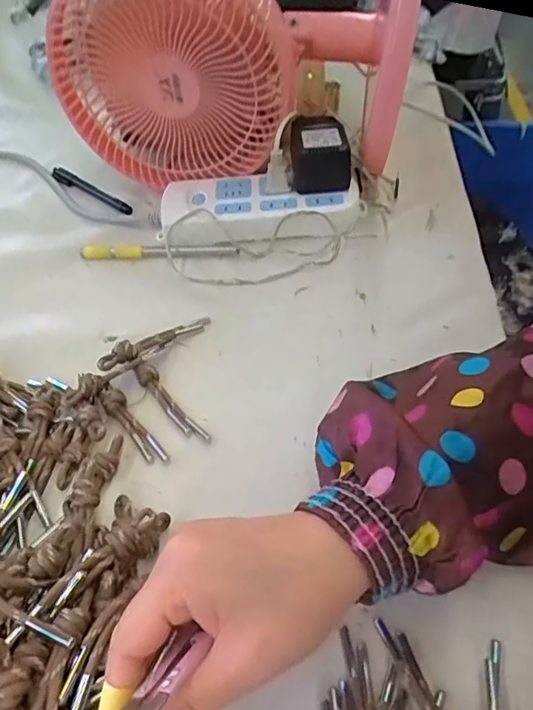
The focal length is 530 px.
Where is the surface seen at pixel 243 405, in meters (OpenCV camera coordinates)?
(-0.017, 0.036, 0.380)

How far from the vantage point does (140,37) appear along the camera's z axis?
1.503 ft

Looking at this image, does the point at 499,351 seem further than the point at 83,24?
No

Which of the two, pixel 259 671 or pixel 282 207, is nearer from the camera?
pixel 259 671

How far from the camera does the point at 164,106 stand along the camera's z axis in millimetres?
505

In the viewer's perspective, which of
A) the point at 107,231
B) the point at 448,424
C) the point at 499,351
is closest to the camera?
the point at 448,424

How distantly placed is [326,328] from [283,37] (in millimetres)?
284

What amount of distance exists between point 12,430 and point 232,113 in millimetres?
338

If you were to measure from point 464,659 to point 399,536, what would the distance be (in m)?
0.097

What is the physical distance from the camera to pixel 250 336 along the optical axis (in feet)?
1.387

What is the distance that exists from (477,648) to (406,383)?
0.500ft

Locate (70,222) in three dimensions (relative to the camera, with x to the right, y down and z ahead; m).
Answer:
(-0.203, -0.138, 0.553)

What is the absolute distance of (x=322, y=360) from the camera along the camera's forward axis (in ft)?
1.328

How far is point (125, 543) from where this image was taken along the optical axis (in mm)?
285

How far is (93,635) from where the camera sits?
25.7cm

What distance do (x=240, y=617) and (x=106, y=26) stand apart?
478 mm

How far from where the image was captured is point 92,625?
0.263 meters

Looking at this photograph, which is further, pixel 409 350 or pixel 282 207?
pixel 282 207

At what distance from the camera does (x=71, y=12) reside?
0.458 metres

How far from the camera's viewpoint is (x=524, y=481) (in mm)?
264

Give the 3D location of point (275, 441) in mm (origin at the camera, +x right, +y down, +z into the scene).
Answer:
(6, 59, 362)

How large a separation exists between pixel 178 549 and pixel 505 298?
107.8 centimetres

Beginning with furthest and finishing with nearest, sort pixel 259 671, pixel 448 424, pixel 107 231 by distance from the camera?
pixel 107 231
pixel 448 424
pixel 259 671
